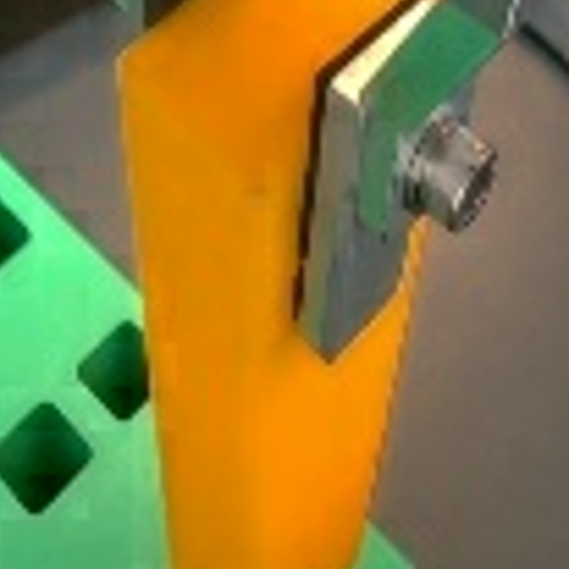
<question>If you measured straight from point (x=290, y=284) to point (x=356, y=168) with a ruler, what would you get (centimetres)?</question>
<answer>2.7 centimetres.</answer>
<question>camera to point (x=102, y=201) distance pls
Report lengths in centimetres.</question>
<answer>42.2 centimetres.</answer>
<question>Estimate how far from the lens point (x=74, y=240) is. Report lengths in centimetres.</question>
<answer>33.7 centimetres.</answer>
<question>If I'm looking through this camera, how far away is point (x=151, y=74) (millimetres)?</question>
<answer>126 millimetres.</answer>
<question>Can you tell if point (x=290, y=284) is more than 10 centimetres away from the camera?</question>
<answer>Yes.</answer>
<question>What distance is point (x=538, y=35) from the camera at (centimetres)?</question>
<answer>50.2 centimetres.</answer>
